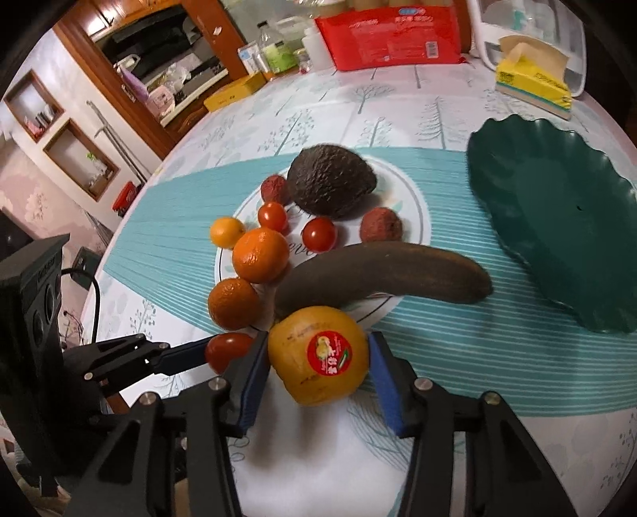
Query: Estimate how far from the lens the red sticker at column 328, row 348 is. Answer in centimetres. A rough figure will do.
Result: 10 cm.
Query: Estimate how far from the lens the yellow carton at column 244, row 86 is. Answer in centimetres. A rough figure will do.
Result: 49 cm.
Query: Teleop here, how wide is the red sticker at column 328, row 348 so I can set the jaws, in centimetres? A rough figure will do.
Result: 2 cm.
